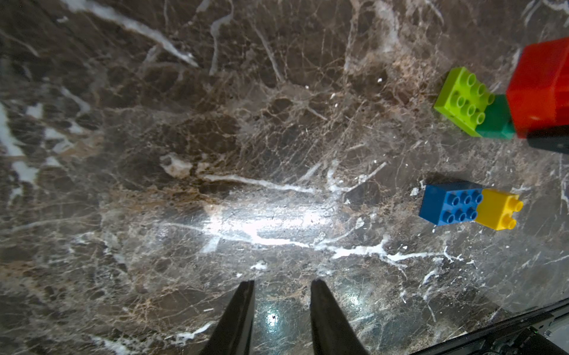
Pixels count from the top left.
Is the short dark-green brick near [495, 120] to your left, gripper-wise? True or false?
false

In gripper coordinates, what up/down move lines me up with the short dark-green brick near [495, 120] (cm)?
5.4 up

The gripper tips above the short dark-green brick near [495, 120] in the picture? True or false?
false

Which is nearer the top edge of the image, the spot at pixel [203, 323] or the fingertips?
the fingertips

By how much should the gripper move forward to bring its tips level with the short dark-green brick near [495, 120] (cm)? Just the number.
10.4

